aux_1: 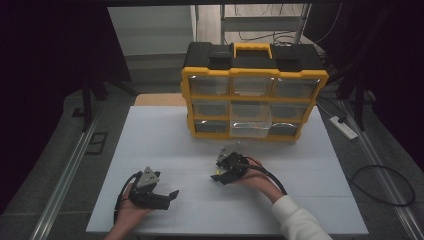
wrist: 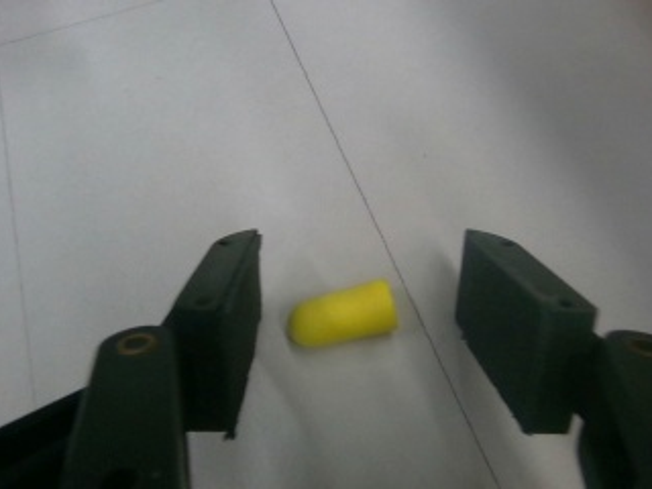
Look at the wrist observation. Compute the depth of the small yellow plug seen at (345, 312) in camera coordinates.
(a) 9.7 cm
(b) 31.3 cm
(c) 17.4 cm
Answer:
a
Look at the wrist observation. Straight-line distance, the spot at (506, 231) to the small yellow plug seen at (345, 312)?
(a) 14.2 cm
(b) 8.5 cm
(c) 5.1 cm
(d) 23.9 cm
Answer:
c
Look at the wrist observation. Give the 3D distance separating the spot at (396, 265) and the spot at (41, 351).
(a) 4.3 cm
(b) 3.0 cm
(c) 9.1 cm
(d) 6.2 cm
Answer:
c
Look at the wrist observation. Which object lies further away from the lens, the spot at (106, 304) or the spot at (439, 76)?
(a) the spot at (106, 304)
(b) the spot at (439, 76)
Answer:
b
